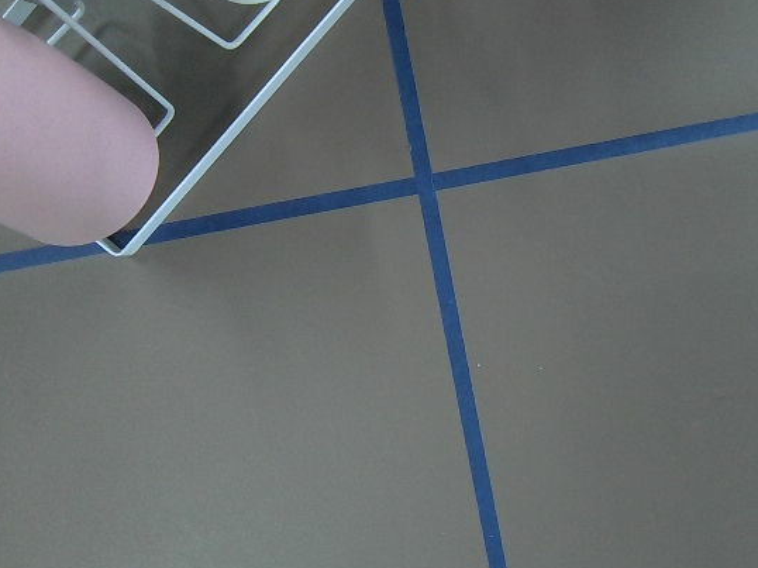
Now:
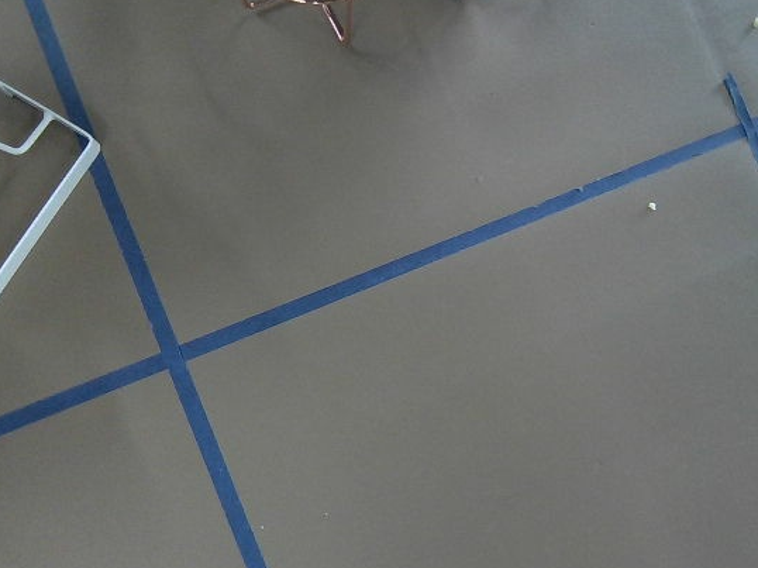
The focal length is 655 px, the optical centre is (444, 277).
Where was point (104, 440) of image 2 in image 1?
[350, 249]
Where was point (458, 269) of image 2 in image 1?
[727, 154]
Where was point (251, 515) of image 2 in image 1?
[470, 351]
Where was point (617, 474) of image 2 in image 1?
out of view
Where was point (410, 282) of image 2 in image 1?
[673, 157]
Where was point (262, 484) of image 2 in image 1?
[486, 325]
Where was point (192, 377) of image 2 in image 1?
[439, 206]
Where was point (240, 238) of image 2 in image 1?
[510, 76]
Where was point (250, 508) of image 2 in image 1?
[470, 344]
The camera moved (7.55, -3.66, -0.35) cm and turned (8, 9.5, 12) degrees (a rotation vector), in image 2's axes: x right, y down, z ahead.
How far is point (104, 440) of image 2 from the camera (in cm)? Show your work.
Same point in image 1: (350, 249)
Lens distortion: small
Without the rotation = (350, 249) rotated by (-8, -9.5, -12) degrees = (241, 374)
Disparity in x = 241 − 104 = 137 px
Pixels from centre = 241 − 444 = -203 px
Depth = (focal length × move right − pixels from centre × move ahead) / disparity = (655 × 7.55 − (-203) × (-0.35)) / 137 = (4945.25 − 71.05) / 137 = 4874.2 / 137 = 35.6 cm
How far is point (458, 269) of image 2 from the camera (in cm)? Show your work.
Same point in image 1: (727, 154)
Lens distortion: small
Without the rotation = (727, 154) rotated by (-8, -9.5, -12) degrees = (582, 209)
Disparity in x = 582 − 458 = 124 px
Pixels from centre = 582 − 444 = 138 px
Depth = (focal length × move right − pixels from centre × move ahead) / disparity = (655 × 7.55 − 138 × (-0.35)) / 124 = (4945.25 − (-48.3)) / 124 = 4993.55 / 124 = 40.3 cm
